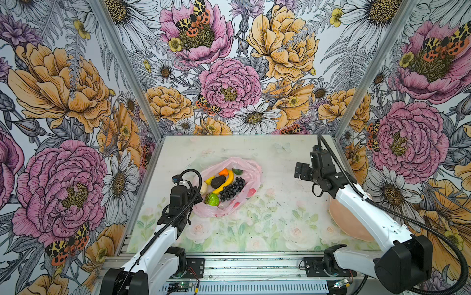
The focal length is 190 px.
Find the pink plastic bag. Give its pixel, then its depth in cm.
(254, 176), 95.7 cm
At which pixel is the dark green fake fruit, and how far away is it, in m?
(239, 171), 1.011 m
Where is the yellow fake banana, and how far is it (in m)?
(231, 175), 1.018 m
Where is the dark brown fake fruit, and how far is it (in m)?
(217, 181), 0.965 m
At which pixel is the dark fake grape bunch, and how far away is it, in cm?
(228, 192), 93.0 cm
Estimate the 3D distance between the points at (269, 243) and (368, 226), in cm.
44.7
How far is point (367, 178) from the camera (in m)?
0.989
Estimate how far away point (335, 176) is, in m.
0.574
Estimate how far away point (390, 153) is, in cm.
83.6
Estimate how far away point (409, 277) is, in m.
0.404
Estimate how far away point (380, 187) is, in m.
0.901
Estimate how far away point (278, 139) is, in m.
1.285
